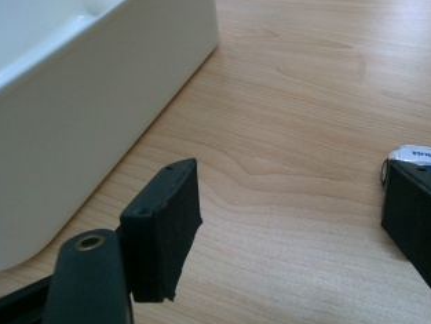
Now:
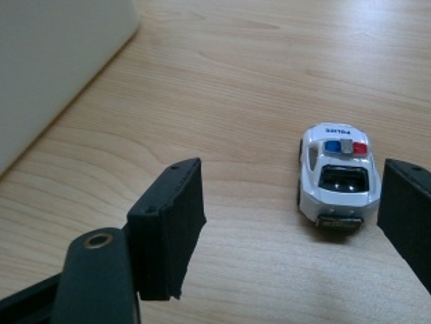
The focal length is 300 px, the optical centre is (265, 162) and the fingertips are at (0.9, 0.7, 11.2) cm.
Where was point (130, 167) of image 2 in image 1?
[219, 176]
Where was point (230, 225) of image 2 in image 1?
[318, 238]
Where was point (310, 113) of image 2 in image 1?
[389, 134]
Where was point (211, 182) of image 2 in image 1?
[297, 195]
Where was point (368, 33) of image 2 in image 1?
out of view
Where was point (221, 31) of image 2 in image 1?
[295, 48]
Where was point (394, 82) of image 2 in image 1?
out of view
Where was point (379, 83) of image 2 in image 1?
out of view
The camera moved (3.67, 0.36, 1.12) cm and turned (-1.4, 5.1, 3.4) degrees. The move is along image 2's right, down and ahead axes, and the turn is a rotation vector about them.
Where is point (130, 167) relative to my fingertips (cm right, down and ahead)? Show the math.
Same point in image 1: (219, 176)
Lens distortion: small
Without the rotation = (219, 176) rotated by (1.4, -5.1, -3.4) degrees = (192, 172)
Disparity in x = 192 − 130 = 62 px
Pixels from centre = 192 − 265 = -73 px
Depth = (focal length × move right − pixels from centre × move ahead) / disparity = (300 × 3.67 − (-73) × 1.12) / 62 = (1101 − (-81.76)) / 62 = 1182.76 / 62 = 19.1 cm
Right of the camera = (x − centre x) × depth / focal length = (130 − 265) × 19.1 / 300 = -8.6 cm
Down from the camera = (y − centre y) × depth / focal length = (167 − 162) × 19.1 / 300 = 0.3 cm
Offset = (right, down, depth) − fingertips = (-8.6, 0.3, 19.1) − (0.9, 0.7, 11.2) = (-9.5, -0.4, 7.9) cm
Between the fingers? no
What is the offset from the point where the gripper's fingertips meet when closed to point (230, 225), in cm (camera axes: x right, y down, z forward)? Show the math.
Same point in image 1: (318, 238)
Lens distortion: small
Without the rotation = (318, 238) rotated by (1.4, -5.1, -3.4) degrees = (295, 227)
Disparity in x = 295 − 230 = 65 px
Pixels from centre = 295 − 265 = 30 px
Depth = (focal length × move right − pixels from centre × move ahead) / disparity = (300 × 3.67 − 30 × 1.12) / 65 = (1101 − 33.6) / 65 = 1067.4 / 65 = 16.4 cm
Right of the camera = (x − centre x) × depth / focal length = (230 − 265) × 16.4 / 300 = -1.9 cm
Down from the camera = (y − centre y) × depth / focal length = (225 − 162) × 16.4 / 300 = 3.4 cm
Offset = (right, down, depth) − fingertips = (-1.9, 3.4, 16.4) − (0.9, 0.7, 11.2) = (-2.8, 2.7, 5.2) cm
Between the fingers? no
